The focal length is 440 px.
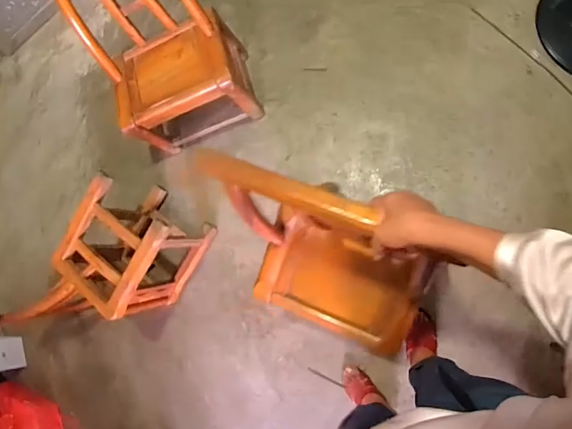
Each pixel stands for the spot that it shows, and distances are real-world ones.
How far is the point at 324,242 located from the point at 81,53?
149.3cm

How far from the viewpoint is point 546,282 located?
0.381 meters

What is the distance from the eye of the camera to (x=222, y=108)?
1.498 m

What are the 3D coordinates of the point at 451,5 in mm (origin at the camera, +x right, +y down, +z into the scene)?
(574, -711, 1317)

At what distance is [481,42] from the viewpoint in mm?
1282

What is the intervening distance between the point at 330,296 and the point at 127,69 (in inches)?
35.66

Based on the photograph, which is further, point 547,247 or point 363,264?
point 363,264

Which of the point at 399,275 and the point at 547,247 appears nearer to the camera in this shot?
the point at 547,247

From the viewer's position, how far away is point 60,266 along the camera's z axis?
1201 mm

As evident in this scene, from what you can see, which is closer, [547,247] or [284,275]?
[547,247]

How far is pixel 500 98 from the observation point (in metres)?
1.265

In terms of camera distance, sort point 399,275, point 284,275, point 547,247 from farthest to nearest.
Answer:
point 284,275 > point 399,275 > point 547,247

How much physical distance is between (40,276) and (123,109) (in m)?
0.881

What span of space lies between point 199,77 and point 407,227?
2.837ft

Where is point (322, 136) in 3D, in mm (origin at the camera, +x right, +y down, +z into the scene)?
(115, -245, 1372)

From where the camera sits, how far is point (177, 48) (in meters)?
1.206

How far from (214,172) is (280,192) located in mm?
114

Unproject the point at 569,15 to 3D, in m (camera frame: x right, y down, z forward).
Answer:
(0.980, -0.652, 1.165)

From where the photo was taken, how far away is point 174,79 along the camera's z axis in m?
1.188

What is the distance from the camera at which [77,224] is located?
1.169 meters

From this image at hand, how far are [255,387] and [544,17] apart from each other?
1.603m

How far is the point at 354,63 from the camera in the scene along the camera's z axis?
52.95 inches

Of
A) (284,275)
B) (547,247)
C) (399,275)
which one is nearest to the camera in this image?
(547,247)
